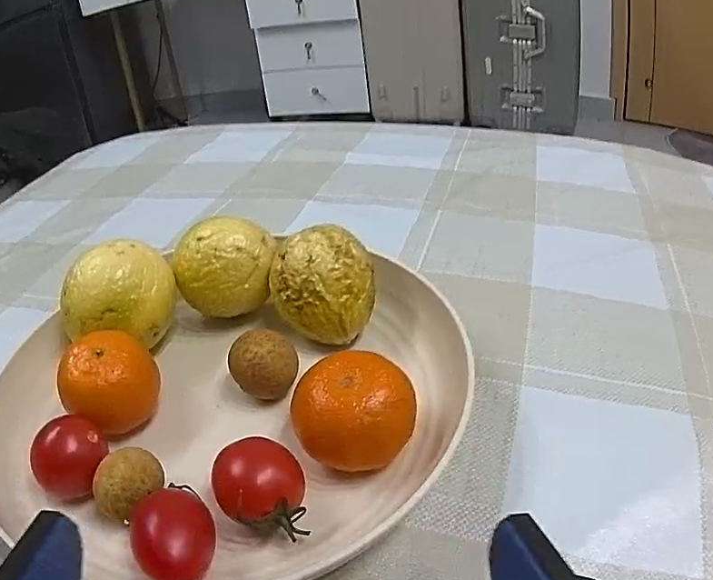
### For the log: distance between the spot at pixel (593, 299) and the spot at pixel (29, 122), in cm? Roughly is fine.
About 95 cm.

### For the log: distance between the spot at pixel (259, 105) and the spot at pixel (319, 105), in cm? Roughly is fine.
About 41 cm.

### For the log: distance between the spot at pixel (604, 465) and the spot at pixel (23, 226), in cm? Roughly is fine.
About 46 cm.

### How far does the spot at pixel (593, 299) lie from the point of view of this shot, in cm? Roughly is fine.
Roughly 27 cm from the viewpoint.

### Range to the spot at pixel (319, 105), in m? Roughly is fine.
Roughly 1.85 m.

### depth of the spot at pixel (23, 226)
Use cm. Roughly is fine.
41 cm.

